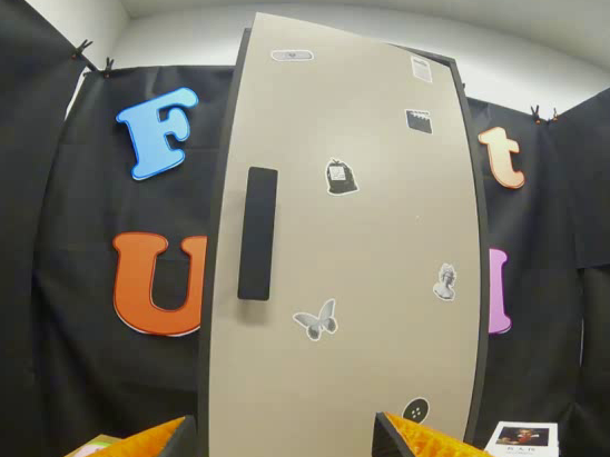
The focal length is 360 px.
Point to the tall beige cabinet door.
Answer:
(343, 282)

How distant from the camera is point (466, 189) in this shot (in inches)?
18.29

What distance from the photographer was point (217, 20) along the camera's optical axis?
1.80 m

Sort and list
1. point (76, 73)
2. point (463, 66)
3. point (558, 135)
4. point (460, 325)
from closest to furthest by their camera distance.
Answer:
point (460, 325)
point (76, 73)
point (558, 135)
point (463, 66)

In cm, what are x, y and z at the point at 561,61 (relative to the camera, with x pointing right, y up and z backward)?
(187.2, 145.4, -183.6)

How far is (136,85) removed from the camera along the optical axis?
105.6 centimetres

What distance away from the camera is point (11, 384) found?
0.59 metres

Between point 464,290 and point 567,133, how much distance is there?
1.22m

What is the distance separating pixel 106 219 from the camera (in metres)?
0.88

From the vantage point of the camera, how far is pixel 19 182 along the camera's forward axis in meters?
0.73

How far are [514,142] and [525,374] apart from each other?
961 mm

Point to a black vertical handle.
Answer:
[255, 235]

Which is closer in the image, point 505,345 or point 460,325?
point 460,325

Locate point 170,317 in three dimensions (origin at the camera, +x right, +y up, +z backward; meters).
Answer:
(-0.330, -0.244, -0.805)

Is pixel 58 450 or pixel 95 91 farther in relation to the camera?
pixel 95 91

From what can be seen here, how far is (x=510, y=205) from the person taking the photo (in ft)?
3.60

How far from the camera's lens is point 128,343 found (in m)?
0.78

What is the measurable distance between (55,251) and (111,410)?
51.6 centimetres

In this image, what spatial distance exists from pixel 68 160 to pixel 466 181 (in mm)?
1038
